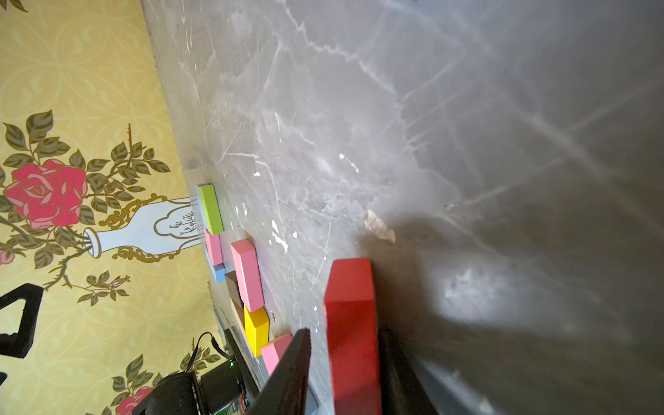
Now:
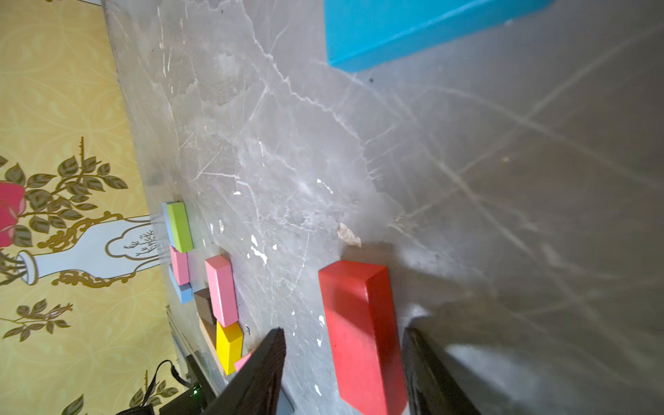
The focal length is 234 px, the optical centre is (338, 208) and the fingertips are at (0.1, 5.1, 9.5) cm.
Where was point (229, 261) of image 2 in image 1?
[254, 246]
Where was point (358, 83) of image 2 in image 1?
[395, 7]
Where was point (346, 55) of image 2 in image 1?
out of view
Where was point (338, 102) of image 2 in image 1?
[366, 43]
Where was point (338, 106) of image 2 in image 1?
[366, 50]
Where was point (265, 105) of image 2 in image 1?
[280, 66]
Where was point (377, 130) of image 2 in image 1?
[423, 76]
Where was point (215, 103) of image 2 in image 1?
[232, 74]
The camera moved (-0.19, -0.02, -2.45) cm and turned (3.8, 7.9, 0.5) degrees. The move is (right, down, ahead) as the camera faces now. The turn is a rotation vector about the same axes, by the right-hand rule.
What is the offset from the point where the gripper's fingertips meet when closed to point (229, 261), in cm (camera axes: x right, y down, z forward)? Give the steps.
Match in image 1: (254, 246)
Lens distortion: small
Corrected for the turn = (254, 246) rotated by (-3.8, -7.9, -0.5) degrees = (214, 266)
Parallax in x = 214 - 229 = -15 px
Pixels from centre = 214 - 338 = -124 px
Depth = (focal length × move right - pixels from centre × move ahead) / parallax = (234 × (-0.19) - (-124) × (-2.45)) / (-15) = (-44.46 - 303.8) / (-15) = -348.26 / (-15) = 23.2 cm
Right of the camera ≈ -10.8 cm
Down from the camera ≈ 4.9 cm
From the fingertips = (right, down, depth) - fingertips = (-10.8, 4.9, 23.2) - (0.1, 5.1, 9.5) = (-10.9, -0.2, 13.7) cm
Would the fingertips close on that exact spot? no
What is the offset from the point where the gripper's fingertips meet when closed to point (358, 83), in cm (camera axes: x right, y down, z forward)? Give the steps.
Match in image 1: (395, 7)
Lens distortion: small
Corrected for the turn = (395, 7) rotated by (-3.8, -7.9, -0.5) degrees = (358, 36)
Parallax in y = 36 - 83 = -47 px
Pixels from centre = 36 - 208 = -172 px
Depth = (focal length × move down - pixels from centre × move ahead) / parallax = (234 × (-0.02) - (-172) × (-2.45)) / (-47) = (-4.68 - 421.4) / (-47) = -426.08 / (-47) = 9.1 cm
Right of the camera ≈ 0.7 cm
Down from the camera ≈ -4.5 cm
From the fingertips = (right, down, depth) - fingertips = (0.7, -4.5, 9.1) - (0.1, 5.1, 9.5) = (0.6, -9.6, -0.4) cm
Would the fingertips close on that exact spot? no
